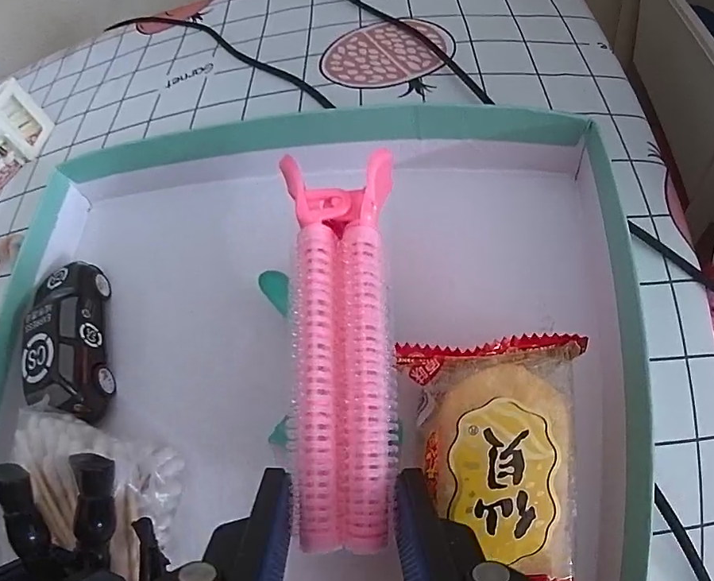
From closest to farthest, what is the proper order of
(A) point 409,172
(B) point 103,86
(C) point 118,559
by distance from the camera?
(C) point 118,559, (A) point 409,172, (B) point 103,86

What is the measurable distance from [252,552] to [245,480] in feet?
0.239

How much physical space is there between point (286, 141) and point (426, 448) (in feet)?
0.416

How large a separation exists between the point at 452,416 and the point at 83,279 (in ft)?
0.497

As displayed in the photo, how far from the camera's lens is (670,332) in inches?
5.88

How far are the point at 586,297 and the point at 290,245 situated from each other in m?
0.108

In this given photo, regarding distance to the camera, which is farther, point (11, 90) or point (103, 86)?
point (103, 86)

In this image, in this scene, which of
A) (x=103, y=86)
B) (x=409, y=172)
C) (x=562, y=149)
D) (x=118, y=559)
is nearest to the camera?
(x=118, y=559)

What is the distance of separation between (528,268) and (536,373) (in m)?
0.050

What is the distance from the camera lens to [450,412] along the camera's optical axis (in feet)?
0.402

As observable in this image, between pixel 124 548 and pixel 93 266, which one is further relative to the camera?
pixel 93 266

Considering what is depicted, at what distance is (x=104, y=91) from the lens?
27.4 centimetres

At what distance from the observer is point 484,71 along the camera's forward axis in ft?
0.721

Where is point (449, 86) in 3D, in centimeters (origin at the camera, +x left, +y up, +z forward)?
(-4.4, 9.9, 21.8)

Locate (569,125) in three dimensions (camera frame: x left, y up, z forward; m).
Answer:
(-0.075, 0.061, 0.156)

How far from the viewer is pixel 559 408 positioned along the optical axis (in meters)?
0.117

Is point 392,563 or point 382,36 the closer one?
point 392,563

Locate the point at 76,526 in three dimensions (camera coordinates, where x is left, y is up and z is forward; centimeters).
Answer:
(7.6, -6.1, 10.4)

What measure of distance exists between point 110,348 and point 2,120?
18.0cm

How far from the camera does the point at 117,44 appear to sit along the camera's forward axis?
0.301 metres

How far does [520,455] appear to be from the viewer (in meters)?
0.112

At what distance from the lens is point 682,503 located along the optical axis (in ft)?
0.403

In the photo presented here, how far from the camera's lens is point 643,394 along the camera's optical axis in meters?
0.112
